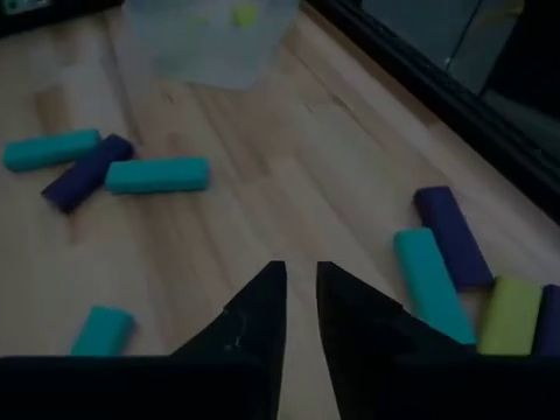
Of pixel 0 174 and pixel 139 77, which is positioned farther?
pixel 139 77

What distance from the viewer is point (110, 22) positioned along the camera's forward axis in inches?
17.46

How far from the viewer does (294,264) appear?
25.2 centimetres

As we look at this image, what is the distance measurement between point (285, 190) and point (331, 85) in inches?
5.29

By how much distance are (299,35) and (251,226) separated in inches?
9.82

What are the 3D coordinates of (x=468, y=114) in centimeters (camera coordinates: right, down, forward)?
(15.2, -7.7, 31.1)

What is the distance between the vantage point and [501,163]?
0.960 feet

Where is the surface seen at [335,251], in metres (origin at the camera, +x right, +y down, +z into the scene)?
(0.037, 0.028, 0.258)

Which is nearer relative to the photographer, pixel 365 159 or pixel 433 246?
pixel 433 246

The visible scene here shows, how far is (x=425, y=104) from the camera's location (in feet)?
1.122

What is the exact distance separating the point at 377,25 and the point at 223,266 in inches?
11.82

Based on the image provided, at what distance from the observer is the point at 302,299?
0.781 feet

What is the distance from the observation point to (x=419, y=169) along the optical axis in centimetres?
29.9

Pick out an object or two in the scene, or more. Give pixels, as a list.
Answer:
- yellow-green block [243, 15]

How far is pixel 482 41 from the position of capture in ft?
5.993

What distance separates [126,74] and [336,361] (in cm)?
38.3

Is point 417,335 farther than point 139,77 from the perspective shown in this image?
No

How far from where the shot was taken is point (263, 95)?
14.00 inches
